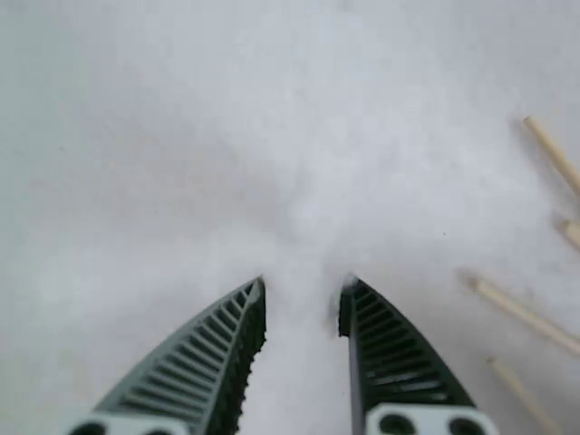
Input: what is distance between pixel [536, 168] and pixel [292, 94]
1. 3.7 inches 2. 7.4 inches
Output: 1
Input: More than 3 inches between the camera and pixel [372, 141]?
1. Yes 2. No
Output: 1
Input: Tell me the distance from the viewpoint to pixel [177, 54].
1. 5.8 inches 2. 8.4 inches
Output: 1
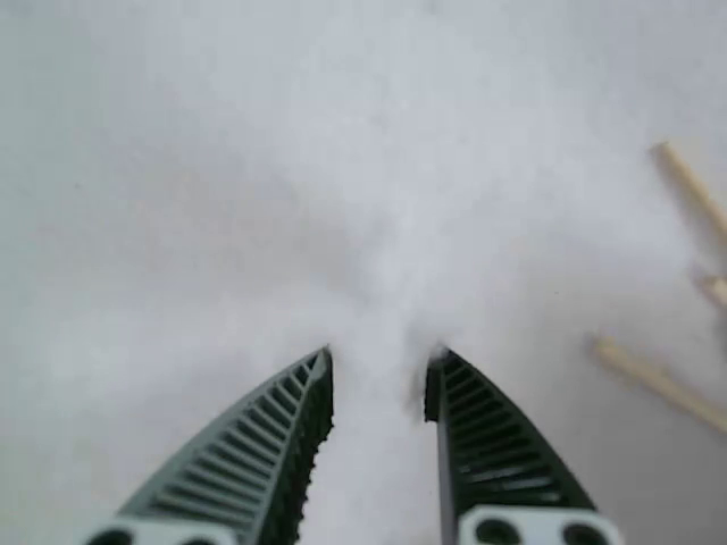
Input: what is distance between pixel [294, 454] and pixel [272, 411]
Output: 0.5 inches
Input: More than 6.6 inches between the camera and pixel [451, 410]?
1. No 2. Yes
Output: 1
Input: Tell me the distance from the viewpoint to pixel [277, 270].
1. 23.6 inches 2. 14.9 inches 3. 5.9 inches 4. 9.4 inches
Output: 3
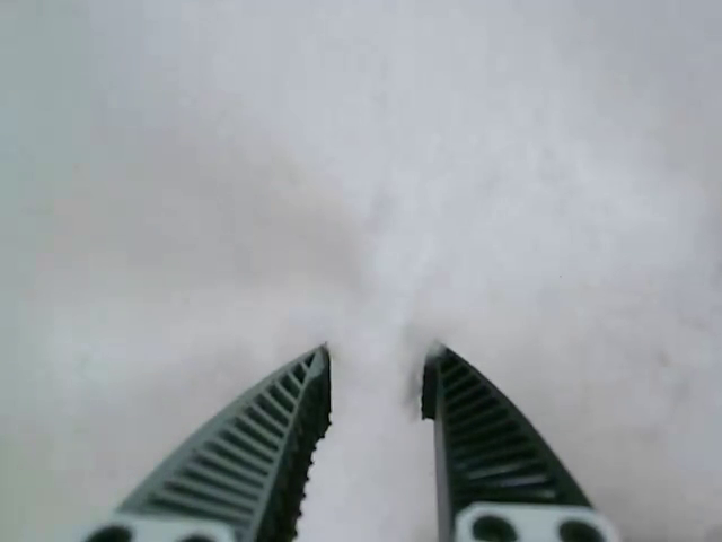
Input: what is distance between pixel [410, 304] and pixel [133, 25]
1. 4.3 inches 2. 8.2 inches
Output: 1
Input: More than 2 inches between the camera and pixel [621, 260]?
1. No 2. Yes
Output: 2
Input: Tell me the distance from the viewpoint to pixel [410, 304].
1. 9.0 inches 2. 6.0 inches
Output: 2
